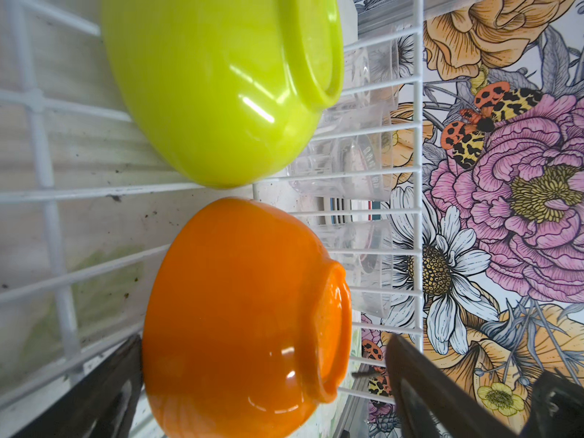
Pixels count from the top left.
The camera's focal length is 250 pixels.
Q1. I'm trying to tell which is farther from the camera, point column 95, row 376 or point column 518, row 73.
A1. point column 518, row 73

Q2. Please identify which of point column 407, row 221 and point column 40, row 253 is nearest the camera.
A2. point column 40, row 253

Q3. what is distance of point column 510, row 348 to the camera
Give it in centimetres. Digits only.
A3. 53

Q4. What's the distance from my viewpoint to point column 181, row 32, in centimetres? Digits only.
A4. 7

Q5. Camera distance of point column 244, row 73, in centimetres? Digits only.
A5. 8

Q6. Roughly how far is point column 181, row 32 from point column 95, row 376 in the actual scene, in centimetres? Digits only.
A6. 10

